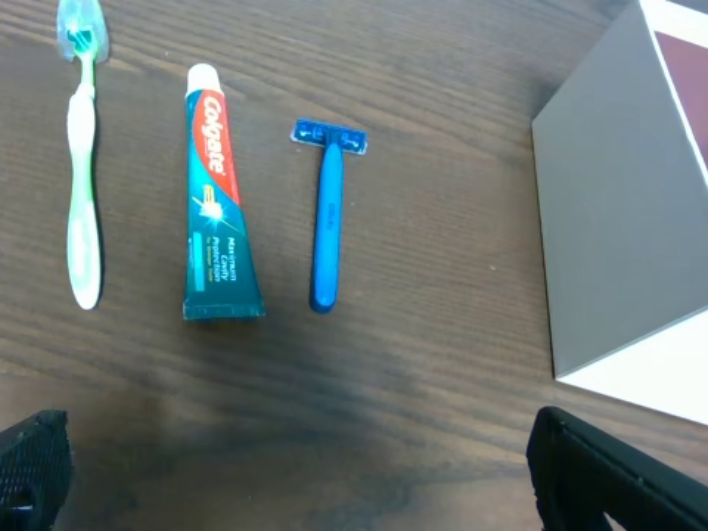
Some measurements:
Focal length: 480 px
Would cropping away the right half of this picture keep the toothpaste tube in view?
(A) no
(B) yes
B
Is the toothpaste tube's pixel x-coordinate less than half the image width?
(A) no
(B) yes
B
